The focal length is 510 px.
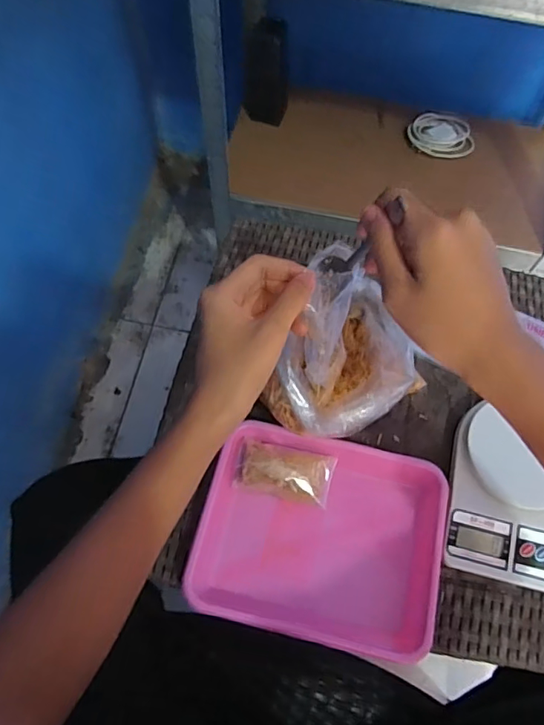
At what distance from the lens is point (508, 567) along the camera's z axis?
1.552 ft

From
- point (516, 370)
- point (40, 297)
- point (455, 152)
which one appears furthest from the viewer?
point (455, 152)

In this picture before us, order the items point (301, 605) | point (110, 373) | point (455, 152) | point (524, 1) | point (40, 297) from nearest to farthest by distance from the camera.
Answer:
point (301, 605) → point (524, 1) → point (40, 297) → point (455, 152) → point (110, 373)

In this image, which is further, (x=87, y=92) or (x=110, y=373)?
(x=110, y=373)

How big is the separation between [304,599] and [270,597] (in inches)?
1.26

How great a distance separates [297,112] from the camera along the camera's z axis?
0.916 m

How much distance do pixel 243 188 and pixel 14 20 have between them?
37.4 centimetres

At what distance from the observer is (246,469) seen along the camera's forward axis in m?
0.497

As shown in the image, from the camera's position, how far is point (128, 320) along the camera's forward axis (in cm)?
106.1

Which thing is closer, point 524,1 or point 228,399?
point 228,399

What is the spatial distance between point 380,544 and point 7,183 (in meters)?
0.628

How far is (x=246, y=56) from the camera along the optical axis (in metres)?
0.857

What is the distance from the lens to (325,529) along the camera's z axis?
0.492 metres

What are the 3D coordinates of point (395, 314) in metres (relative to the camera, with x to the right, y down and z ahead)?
(0.074, -0.028, 0.299)

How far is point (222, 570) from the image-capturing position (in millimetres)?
472

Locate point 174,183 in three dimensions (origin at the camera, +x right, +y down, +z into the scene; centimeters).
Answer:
(-22.7, -42.1, 121.5)

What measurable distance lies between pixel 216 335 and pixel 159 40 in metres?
0.918

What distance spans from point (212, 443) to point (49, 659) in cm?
16.0

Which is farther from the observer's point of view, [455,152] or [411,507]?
[455,152]

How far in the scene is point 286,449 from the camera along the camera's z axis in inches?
19.43

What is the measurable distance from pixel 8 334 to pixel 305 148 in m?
0.568

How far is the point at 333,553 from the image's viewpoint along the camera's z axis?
486 millimetres

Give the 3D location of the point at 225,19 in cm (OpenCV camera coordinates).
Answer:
(-5.5, -40.6, 61.0)
